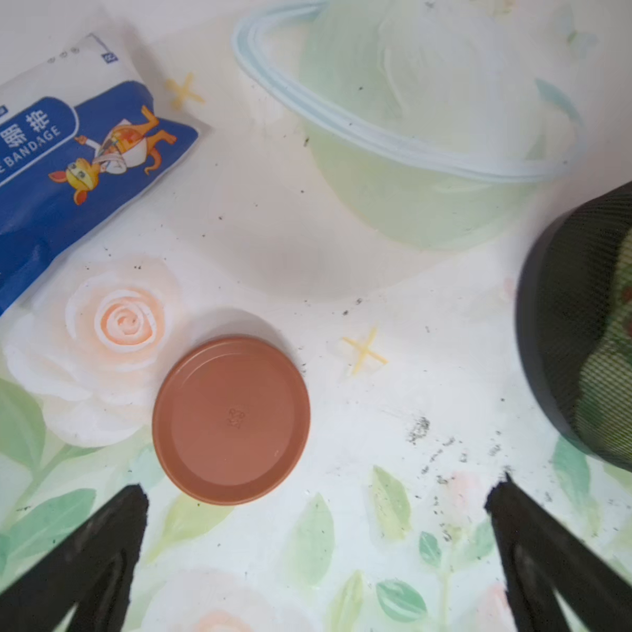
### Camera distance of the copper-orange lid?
18.3 centimetres.

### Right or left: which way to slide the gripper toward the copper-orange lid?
Left.

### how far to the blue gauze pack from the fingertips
18.4 centimetres.

